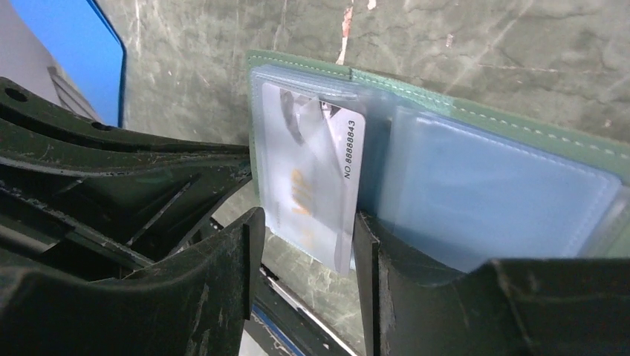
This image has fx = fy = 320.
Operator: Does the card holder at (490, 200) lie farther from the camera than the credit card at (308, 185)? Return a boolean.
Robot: false
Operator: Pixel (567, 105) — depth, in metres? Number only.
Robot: 0.086
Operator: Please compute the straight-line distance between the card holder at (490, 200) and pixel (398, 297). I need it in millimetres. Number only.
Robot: 54
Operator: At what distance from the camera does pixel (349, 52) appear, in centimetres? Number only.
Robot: 12.5
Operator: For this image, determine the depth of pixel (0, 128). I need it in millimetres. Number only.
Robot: 118
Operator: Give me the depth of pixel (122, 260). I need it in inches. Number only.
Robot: 6.2
